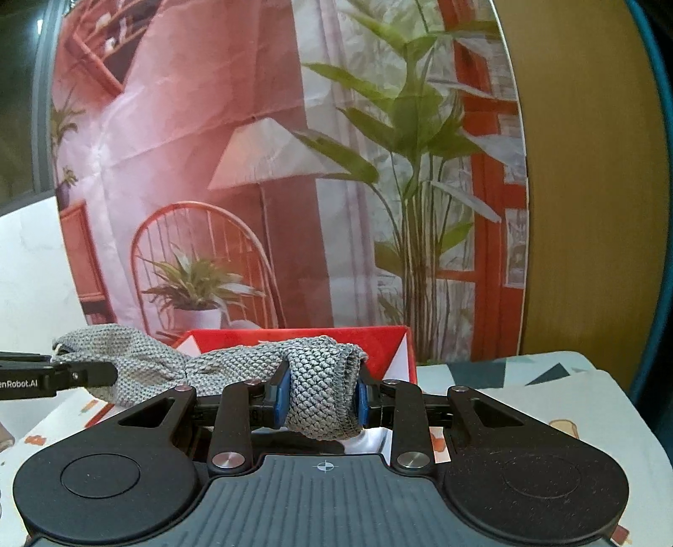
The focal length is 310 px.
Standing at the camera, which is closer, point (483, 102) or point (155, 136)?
point (483, 102)

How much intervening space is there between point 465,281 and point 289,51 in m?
0.55

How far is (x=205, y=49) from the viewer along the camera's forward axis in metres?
0.48

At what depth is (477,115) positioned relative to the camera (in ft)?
1.42

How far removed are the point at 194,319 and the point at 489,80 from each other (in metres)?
0.82

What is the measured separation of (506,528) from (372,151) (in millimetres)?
556

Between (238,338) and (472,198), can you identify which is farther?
(472,198)

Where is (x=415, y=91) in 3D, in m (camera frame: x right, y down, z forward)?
(0.162, -0.350, 0.445)

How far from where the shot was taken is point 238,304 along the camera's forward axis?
0.68 m

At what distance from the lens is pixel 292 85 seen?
0.48 metres

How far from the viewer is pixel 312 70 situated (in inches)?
18.36

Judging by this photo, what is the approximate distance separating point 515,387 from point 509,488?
0.44 metres

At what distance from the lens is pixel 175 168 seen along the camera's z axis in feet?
1.95

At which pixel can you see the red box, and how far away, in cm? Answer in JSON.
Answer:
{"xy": [378, 341], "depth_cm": 36.9}

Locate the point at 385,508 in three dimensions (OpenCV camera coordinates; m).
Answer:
(0.011, 0.037, 0.044)

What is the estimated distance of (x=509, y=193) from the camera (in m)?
0.47

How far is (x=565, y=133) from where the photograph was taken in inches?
14.13

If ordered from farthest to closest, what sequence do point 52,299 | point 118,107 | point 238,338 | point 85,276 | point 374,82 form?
1. point 52,299
2. point 85,276
3. point 118,107
4. point 374,82
5. point 238,338
